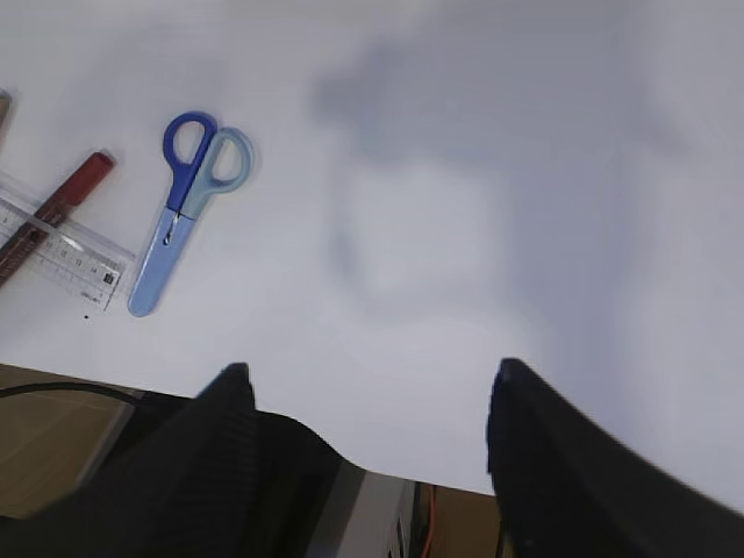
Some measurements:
How much does the wrist need to advance for the fingertips to be even with the blue scissors at [179, 209] in inches? Answer in JSON.
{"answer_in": 8}
For alignment with the blue scissors at [179, 209], what lateral step should the arm take in inches? Answer in JSON. Count right as positive.
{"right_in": -4}
